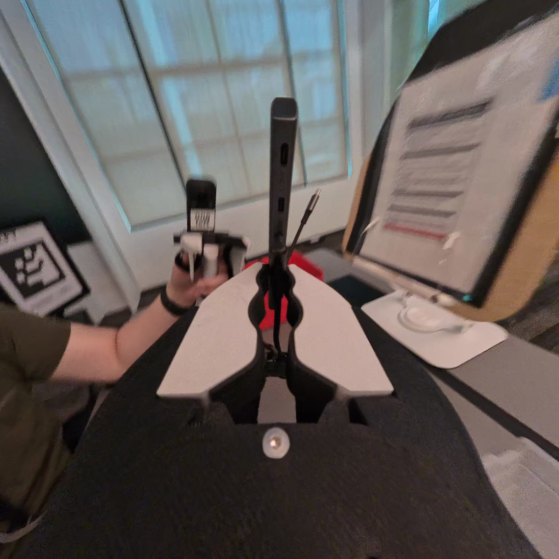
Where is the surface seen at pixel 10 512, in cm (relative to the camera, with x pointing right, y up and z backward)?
(-35.1, -30.3, -30.6)

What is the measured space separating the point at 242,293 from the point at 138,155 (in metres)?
3.085

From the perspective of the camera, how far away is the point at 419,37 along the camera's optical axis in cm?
309.1

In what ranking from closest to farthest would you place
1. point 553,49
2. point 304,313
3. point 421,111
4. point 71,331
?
point 304,313 → point 553,49 → point 421,111 → point 71,331

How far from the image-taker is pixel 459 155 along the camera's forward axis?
31.7 cm

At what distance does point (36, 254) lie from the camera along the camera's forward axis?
77.1 centimetres

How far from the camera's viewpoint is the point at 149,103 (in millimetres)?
2369

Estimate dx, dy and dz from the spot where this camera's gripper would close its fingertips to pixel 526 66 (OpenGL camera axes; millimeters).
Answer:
(266, 222, -107)

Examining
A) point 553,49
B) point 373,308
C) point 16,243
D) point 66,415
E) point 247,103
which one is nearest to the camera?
point 553,49

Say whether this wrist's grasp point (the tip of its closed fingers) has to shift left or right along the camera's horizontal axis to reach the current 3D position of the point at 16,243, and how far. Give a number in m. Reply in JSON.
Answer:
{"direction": "left", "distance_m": 0.807}

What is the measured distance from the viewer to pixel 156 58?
2.276 m

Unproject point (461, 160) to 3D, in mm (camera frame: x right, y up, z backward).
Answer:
(245, 160, -316)

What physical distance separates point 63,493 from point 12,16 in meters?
3.452

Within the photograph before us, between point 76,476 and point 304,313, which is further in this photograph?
point 304,313

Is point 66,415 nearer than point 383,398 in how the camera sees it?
No

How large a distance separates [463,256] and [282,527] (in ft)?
1.229

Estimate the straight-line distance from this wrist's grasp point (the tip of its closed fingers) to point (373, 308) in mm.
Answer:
476

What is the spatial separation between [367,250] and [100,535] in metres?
0.491

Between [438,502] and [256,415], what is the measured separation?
0.384 m

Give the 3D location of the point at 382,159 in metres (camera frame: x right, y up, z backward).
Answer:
(0.194, 0.225, -0.441)

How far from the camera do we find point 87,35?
2.064m

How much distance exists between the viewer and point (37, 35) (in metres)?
1.926

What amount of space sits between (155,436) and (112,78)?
3.281 meters

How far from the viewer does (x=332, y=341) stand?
80 mm

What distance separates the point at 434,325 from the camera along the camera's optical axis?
0.463m

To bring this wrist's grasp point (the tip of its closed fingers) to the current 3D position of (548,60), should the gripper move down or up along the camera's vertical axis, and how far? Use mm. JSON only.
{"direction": "up", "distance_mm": 214}

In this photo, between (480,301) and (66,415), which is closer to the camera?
(480,301)
